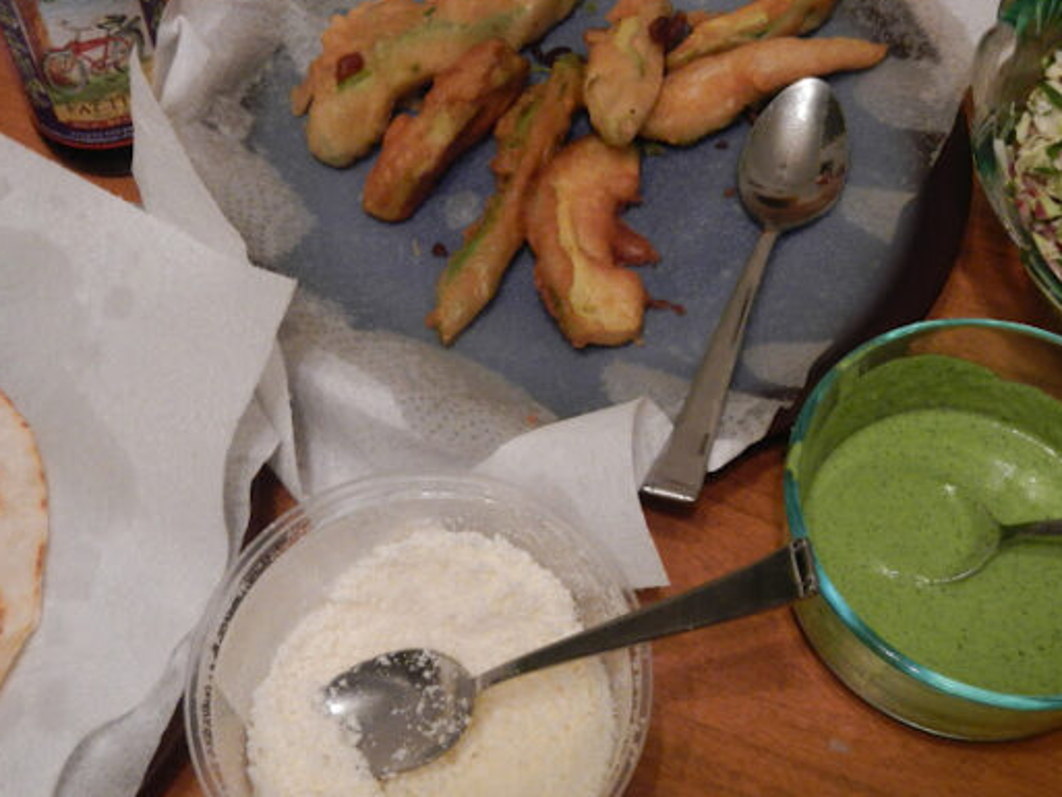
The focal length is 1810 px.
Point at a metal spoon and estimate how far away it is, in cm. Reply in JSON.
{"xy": [444, 690], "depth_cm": 49.7}
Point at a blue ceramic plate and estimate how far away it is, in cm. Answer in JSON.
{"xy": [680, 187], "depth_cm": 61.7}
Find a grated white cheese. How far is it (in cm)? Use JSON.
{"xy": [491, 760], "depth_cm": 49.4}
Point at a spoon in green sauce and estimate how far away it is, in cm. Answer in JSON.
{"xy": [1052, 528], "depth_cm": 50.3}
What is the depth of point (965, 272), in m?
0.61
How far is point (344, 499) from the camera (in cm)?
52.8
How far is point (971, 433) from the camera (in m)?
0.54
